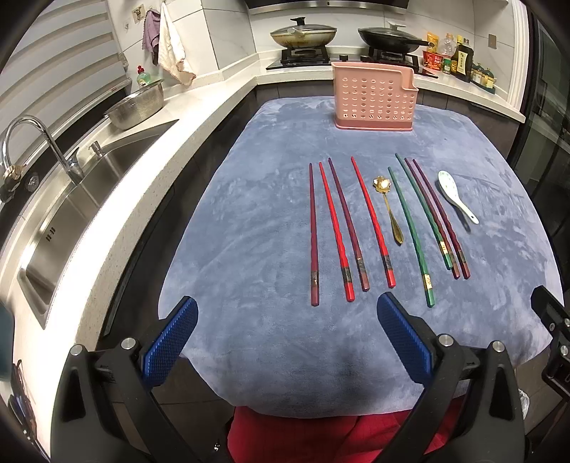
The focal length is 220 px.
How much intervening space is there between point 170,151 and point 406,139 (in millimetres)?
488

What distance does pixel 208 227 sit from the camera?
0.317 m

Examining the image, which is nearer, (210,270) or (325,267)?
(325,267)

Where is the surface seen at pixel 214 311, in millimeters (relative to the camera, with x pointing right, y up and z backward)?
(-85, -95, -238)

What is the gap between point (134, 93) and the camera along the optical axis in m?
0.616

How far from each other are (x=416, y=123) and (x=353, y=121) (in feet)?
0.619

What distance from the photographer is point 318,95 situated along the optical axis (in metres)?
0.736

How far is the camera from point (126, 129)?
1.941ft

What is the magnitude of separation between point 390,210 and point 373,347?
0.187 meters

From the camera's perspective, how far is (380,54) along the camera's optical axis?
0.725m

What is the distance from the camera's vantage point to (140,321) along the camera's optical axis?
0.275 m

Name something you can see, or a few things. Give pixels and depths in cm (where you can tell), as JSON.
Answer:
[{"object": "pink perforated utensil holder", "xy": [374, 96], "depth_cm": 35.8}, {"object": "steel sink", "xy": [71, 199]}, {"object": "colander", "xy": [137, 107], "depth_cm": 54.6}, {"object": "blue-grey cloth", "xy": [249, 232], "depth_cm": 29.9}, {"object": "gold spoon", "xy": [388, 210], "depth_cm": 28.6}, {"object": "white ceramic spoon", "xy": [456, 196], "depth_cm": 27.1}]

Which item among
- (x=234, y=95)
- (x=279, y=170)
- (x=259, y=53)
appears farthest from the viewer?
(x=259, y=53)

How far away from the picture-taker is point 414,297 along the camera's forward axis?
0.209m

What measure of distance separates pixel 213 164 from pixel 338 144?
31.3cm

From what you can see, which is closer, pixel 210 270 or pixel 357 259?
pixel 357 259

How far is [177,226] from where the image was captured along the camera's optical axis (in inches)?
15.30

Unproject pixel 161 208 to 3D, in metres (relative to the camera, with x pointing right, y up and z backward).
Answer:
(-0.215, 0.039, -0.333)
